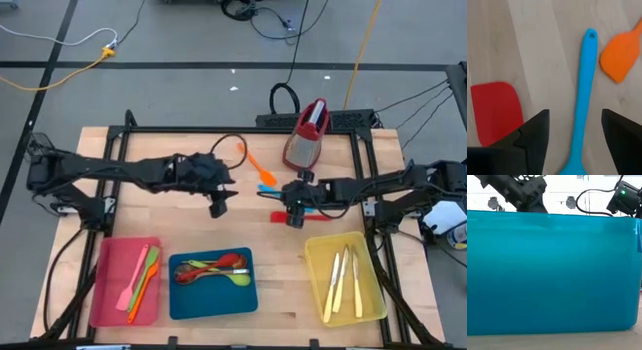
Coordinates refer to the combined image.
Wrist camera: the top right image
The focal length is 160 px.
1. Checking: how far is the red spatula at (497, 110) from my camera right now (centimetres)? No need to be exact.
14
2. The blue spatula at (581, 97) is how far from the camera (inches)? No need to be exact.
6
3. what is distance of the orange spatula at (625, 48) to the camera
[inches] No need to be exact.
7
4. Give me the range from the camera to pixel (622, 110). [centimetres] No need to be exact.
17
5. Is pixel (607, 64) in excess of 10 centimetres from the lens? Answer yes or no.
Yes.
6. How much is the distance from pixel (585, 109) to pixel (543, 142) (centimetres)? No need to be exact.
8
